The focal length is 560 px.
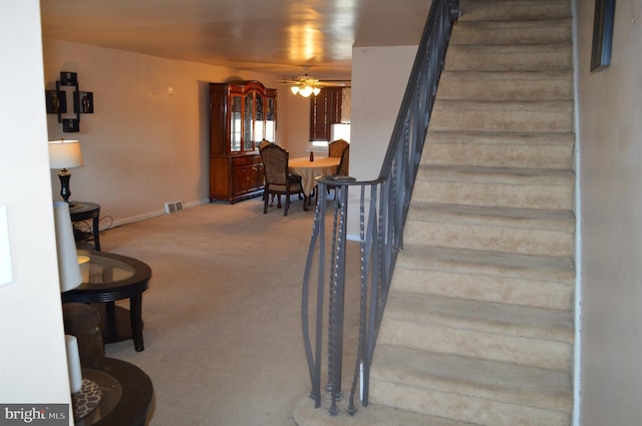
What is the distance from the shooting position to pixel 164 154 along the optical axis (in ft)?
25.5

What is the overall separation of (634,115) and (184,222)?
20.4 ft

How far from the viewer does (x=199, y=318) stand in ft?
13.0

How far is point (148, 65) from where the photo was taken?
23.9 ft

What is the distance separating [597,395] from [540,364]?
1.50ft

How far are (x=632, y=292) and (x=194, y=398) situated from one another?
2.09 m

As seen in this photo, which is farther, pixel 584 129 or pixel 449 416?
pixel 584 129

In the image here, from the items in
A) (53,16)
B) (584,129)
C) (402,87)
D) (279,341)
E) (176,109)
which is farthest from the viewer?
(176,109)

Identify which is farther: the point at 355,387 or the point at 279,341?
the point at 279,341

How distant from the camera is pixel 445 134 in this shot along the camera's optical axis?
11.2 feet

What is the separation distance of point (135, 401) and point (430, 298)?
5.11ft

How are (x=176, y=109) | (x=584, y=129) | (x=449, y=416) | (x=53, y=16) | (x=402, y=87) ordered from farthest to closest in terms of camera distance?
1. (x=176, y=109)
2. (x=402, y=87)
3. (x=53, y=16)
4. (x=584, y=129)
5. (x=449, y=416)

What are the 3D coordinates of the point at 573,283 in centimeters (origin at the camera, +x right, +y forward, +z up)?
(117, 261, -32)

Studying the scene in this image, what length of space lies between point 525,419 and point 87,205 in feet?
14.2

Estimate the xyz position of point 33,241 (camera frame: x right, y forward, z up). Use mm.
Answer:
(-467, 917, -46)

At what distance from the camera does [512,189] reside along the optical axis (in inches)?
122

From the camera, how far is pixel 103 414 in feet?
5.30

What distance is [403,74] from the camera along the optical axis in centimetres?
585

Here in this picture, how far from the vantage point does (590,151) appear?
2.68 metres

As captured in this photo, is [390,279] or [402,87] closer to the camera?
[390,279]

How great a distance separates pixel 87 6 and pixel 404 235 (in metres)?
2.81

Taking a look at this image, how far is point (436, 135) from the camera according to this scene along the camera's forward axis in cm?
342

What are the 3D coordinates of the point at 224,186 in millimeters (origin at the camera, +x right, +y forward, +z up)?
(-1507, 8773, 406)
